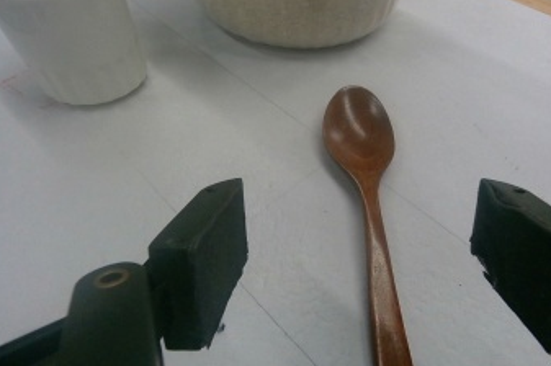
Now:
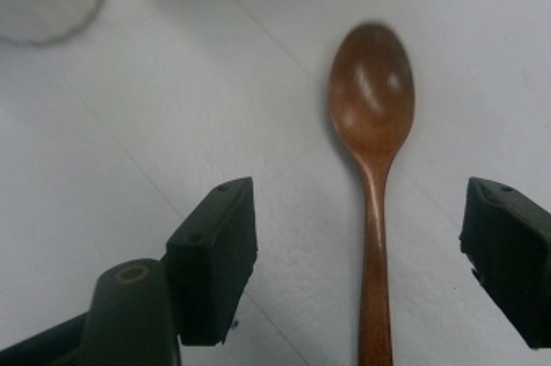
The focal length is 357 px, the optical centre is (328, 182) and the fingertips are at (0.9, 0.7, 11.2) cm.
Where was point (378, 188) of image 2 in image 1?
[372, 196]
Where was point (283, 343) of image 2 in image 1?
[290, 345]
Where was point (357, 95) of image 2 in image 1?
[347, 126]
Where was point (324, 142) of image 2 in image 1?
[321, 171]
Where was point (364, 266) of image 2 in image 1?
[367, 267]
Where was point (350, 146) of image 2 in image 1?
[343, 164]
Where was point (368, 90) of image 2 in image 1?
[356, 124]
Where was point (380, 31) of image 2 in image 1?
[360, 90]
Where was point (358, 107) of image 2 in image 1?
[348, 135]
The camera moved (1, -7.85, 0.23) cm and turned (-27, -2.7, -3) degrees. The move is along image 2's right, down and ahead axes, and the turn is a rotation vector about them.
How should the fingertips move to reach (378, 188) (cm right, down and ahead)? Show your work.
In image 1: (372, 196)
Lens distortion: small
Without the rotation = (372, 196) rotated by (27, 2.7, 3) degrees = (399, 20)
Shift in y = 20 - 188 = -168 px
Pixels from centre = 20 - 182 = -162 px
Depth = (focal length * move down - pixels from centre * move ahead) / shift = (357 * (-7.85) - (-162) * 0.23) / (-168) = (-2802.45 - (-37.26)) / (-168) = -2765.19 / (-168) = 16.5 cm
Right of the camera = (x - centre x) * depth / focal length = (378 - 328) * 16.5 / 357 = 2.3 cm
Down from the camera = (y - centre y) * depth / focal length = (188 - 182) * 16.5 / 357 = 0.3 cm
Offset = (right, down, depth) - fingertips = (2.3, 0.3, 16.5) - (0.9, 0.7, 11.2) = (1.4, -0.4, 5.3) cm
Between the fingers? no
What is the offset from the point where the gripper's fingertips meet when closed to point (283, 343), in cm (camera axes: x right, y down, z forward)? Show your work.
In image 1: (290, 345)
Lens distortion: small
Without the rotation = (290, 345) rotated by (27, 2.7, 3) degrees = (306, 165)
Shift in y = 165 - 343 = -178 px
Pixels from centre = 165 - 182 = -17 px
Depth = (focal length * move down - pixels from centre * move ahead) / shift = (357 * (-7.85) - (-17) * 0.23) / (-178) = (-2802.45 - (-3.91)) / (-178) = -2798.54 / (-178) = 15.7 cm
Right of the camera = (x - centre x) * depth / focal length = (283 - 328) * 15.7 / 357 = -2.0 cm
Down from the camera = (y - centre y) * depth / focal length = (343 - 182) * 15.7 / 357 = 7.1 cm
Offset = (right, down, depth) - fingertips = (-2.0, 7.1, 15.7) - (0.9, 0.7, 11.2) = (-2.9, 6.4, 4.5) cm
Between the fingers? no
